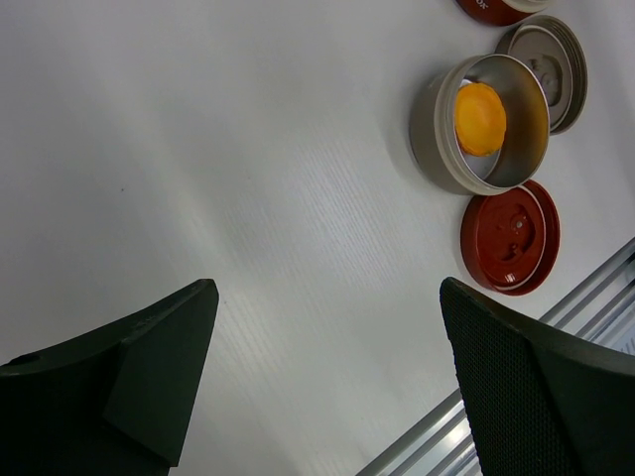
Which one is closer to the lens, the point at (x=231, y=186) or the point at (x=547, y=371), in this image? point at (x=547, y=371)
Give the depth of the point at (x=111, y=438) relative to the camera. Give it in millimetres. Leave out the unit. 80
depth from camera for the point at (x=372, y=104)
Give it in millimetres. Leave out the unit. 326
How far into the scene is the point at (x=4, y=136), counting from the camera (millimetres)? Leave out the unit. 229
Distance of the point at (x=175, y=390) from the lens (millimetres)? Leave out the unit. 111
